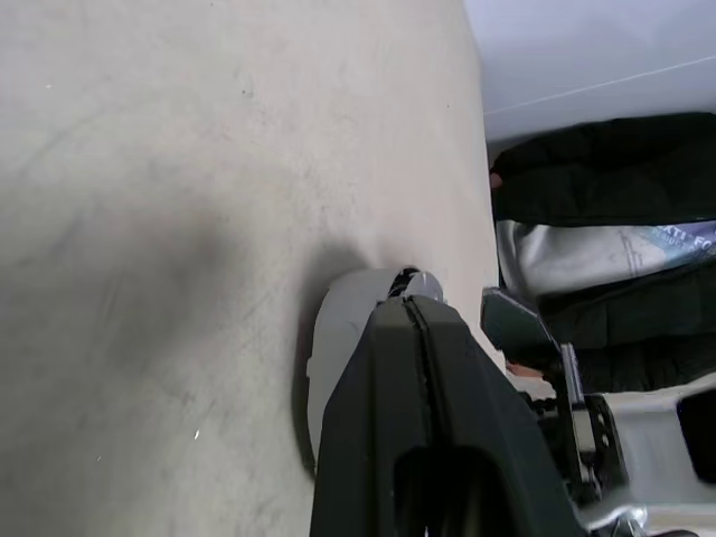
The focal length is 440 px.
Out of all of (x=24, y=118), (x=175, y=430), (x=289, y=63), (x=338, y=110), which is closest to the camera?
(x=24, y=118)

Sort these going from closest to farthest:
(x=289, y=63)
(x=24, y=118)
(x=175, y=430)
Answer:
1. (x=24, y=118)
2. (x=175, y=430)
3. (x=289, y=63)

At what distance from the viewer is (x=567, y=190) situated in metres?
0.830

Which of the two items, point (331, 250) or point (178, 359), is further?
point (331, 250)

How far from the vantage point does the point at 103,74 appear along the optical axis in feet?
0.329

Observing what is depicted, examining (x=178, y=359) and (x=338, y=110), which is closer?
(x=178, y=359)

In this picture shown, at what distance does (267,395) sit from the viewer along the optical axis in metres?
0.143

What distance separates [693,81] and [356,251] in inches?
38.16

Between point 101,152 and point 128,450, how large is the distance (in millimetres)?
67

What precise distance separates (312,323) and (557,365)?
0.142 metres

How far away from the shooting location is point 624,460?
218mm

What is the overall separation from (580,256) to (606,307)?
0.105 metres

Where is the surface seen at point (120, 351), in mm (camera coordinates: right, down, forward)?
(-53, 18, 98)

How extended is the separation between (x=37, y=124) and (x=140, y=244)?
32mm

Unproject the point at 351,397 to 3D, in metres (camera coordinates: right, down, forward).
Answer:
(-0.001, 0.019, 0.067)

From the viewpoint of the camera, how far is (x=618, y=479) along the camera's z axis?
8.61 inches

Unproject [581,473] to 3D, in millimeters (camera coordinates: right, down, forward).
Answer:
(111, 99, 214)

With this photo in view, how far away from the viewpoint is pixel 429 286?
0.175 m

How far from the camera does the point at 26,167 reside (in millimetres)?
83

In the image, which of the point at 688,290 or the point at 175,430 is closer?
the point at 175,430

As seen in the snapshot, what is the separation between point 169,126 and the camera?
11.6cm

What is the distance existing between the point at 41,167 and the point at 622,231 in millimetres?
918

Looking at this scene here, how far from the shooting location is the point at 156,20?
0.117m
